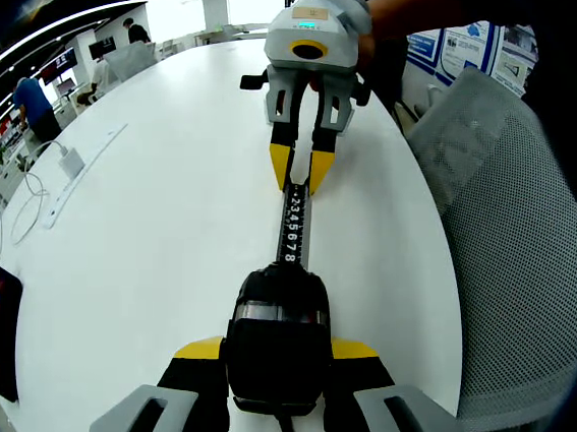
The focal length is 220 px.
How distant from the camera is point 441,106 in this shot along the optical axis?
256 millimetres

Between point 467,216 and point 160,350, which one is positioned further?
point 467,216

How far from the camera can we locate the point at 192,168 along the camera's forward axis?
0.844ft

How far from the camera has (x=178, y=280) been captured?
0.169m

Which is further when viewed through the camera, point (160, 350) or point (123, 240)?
point (123, 240)

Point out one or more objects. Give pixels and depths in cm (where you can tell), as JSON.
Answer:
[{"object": "black tape measure case", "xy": [279, 332], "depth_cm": 7.4}, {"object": "grey mesh chair", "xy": [511, 232]}]

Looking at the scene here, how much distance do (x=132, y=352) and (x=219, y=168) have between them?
0.225 m

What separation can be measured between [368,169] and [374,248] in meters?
0.115

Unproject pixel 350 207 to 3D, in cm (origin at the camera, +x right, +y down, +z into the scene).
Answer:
(6.5, -0.9, 22.1)

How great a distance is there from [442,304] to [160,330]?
0.258 meters

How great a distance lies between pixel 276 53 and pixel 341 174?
0.513ft

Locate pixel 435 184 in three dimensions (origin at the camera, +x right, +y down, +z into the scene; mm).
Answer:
(225, -53, 277)

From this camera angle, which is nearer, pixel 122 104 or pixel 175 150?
pixel 175 150

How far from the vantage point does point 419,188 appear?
246 millimetres

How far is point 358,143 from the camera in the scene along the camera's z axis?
11.61 inches

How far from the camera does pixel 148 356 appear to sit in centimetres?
12.5

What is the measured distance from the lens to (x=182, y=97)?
1.403ft

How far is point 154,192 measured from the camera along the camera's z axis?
23.2 cm
